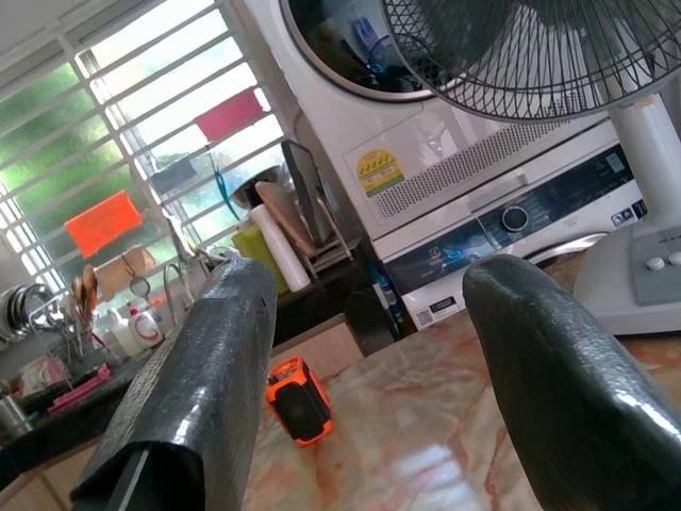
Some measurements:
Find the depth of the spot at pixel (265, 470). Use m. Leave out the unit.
0.524

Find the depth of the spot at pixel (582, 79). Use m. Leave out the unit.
0.434

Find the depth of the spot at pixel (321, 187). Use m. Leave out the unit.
1.157

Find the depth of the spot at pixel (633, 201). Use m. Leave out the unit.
0.831

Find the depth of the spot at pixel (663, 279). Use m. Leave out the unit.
0.401

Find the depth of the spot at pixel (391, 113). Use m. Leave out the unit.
0.830

